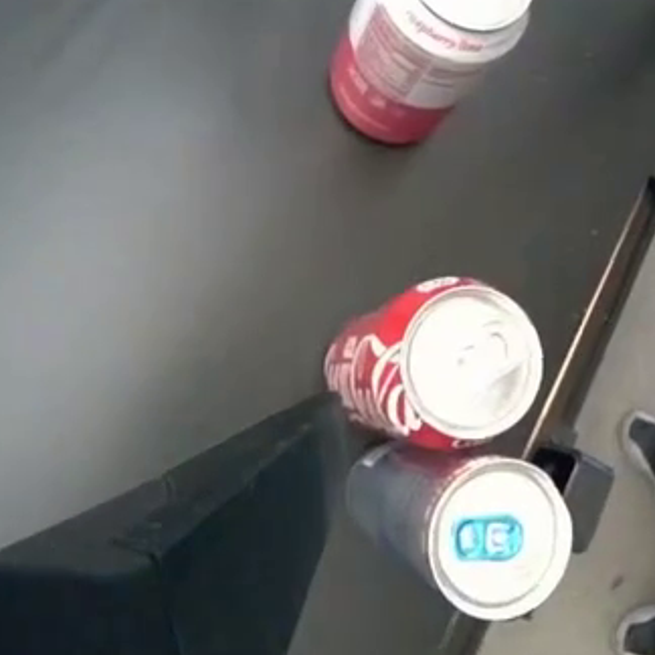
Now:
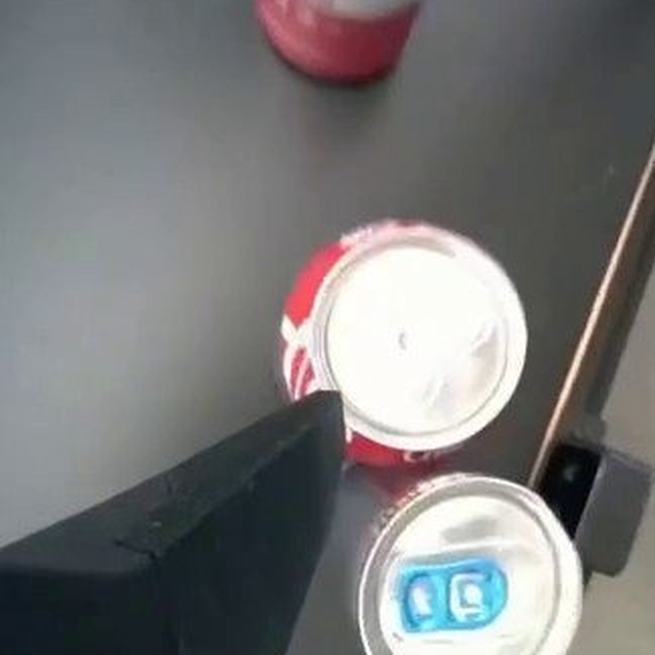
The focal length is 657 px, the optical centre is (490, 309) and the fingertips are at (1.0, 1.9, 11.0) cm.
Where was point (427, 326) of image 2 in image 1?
[477, 354]
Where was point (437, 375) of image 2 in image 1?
[481, 388]
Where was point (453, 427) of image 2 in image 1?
[487, 425]
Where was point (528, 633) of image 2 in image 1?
[535, 567]
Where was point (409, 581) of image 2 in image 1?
[460, 525]
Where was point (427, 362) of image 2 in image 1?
[475, 379]
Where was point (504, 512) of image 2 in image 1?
[524, 485]
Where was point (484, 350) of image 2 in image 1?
[512, 374]
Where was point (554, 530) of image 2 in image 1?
[555, 500]
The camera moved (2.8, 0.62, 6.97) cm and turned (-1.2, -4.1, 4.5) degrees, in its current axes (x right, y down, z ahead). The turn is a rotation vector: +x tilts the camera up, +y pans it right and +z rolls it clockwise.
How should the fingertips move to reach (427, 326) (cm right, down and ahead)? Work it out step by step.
Same point in image 1: (477, 354)
Lens distortion: small
With the camera's turn undone = (477, 354) rotated by (1.2, 4.1, -4.5) degrees = (527, 339)
Disparity in x = 527 - 427 = 100 px
Pixels from centre = 527 - 490 = 37 px
Depth = (focal length * move right - pixels from centre * move ahead) / disparity = (657 * 2.8 - 37 * 6.97) / 100 = (1839.6 - 257.89) / 100 = 1581.71 / 100 = 15.8 cm
Right of the camera = (x - centre x) * depth / focal length = (427 - 490) * 15.8 / 657 = -1.5 cm
Down from the camera = (y - centre y) * depth / focal length = (326 - 309) * 15.8 / 657 = 0.4 cm
Offset = (right, down, depth) - fingertips = (-1.5, 0.4, 15.8) - (1.0, 1.9, 11.0) = (-2.5, -1.5, 4.8) cm
Between the fingers? no
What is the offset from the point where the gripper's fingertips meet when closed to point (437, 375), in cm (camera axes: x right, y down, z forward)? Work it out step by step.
Same point in image 1: (481, 388)
Lens distortion: small
With the camera's turn undone = (481, 388) rotated by (1.2, 4.1, -4.5) degrees = (534, 373)
Disparity in x = 534 - 437 = 97 px
Pixels from centre = 534 - 490 = 44 px
Depth = (focal length * move right - pixels from centre * move ahead) / disparity = (657 * 2.8 - 44 * 6.97) / 97 = (1839.6 - 306.68) / 97 = 1532.92 / 97 = 15.8 cm
Right of the camera = (x - centre x) * depth / focal length = (437 - 490) * 15.8 / 657 = -1.3 cm
Down from the camera = (y - centre y) * depth / focal length = (375 - 309) * 15.8 / 657 = 1.6 cm
Offset = (right, down, depth) - fingertips = (-1.3, 1.6, 15.8) - (1.0, 1.9, 11.0) = (-2.3, -0.3, 4.8) cm
Between the fingers? no
